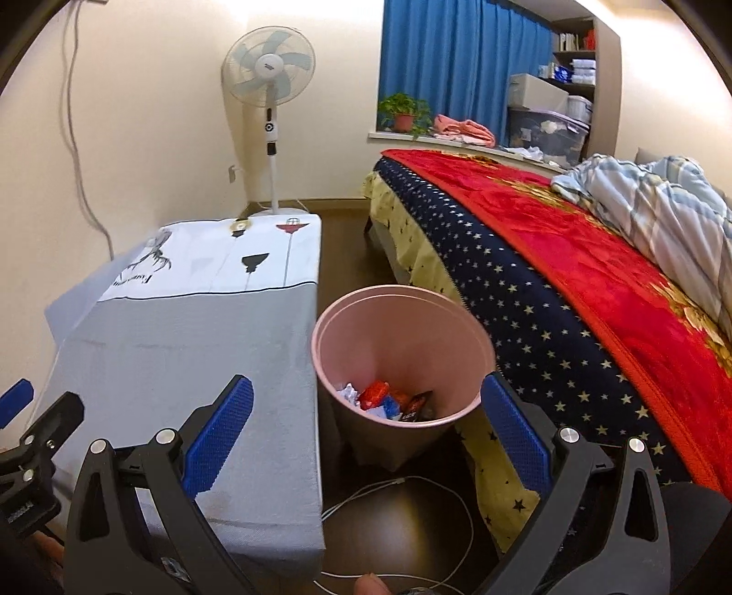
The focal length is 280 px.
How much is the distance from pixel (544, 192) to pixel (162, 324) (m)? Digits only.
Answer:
1.038
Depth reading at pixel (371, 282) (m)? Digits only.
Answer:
1.138
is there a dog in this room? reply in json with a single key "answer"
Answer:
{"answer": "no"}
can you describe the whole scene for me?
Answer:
it's a bedroom seen from between gripper fingers with blue pads. a table with a grey and white cover is on the left, a bed with red and starry navy bedding is on the right, and a pink bin with some wrappers in it sits between them. at the back there's a standing fan, a blue curtain and a potted plant on a ledge.
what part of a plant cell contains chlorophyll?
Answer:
the chloroplasts
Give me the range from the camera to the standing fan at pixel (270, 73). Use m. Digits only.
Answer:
0.891
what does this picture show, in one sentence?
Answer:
a gripper's view of a bedroom with a pink bin standing between a covered table and a colourful bed.
